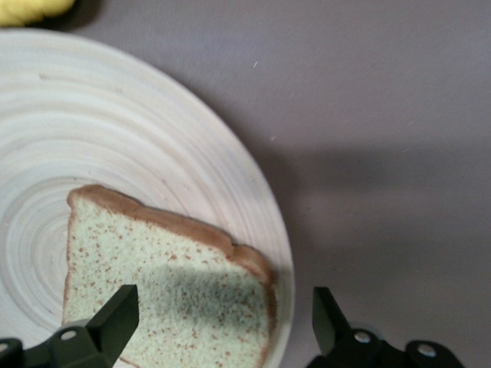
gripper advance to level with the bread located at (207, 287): 0.9cm.
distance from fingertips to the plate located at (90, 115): 13.2cm.
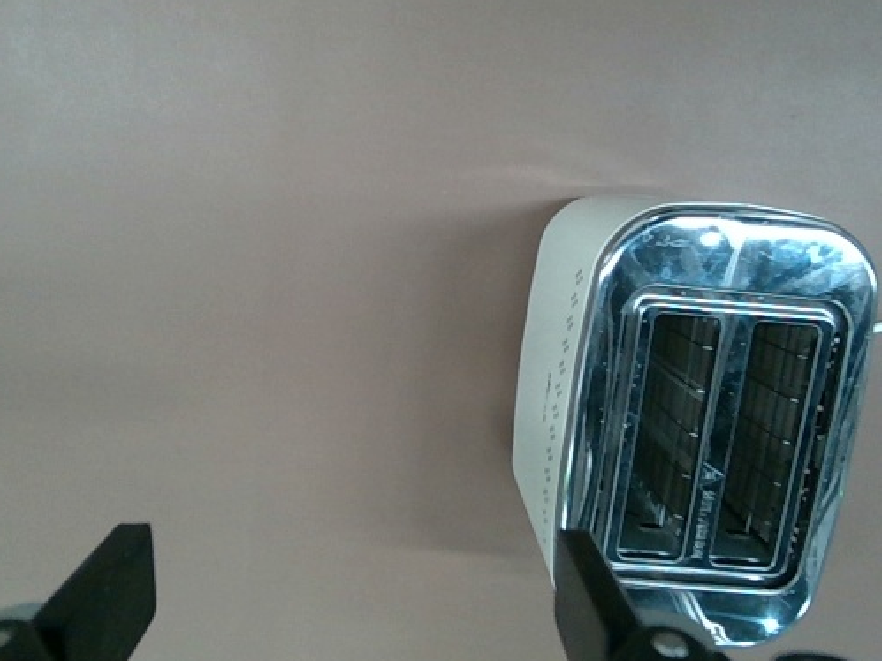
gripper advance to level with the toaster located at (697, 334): 20.7cm.
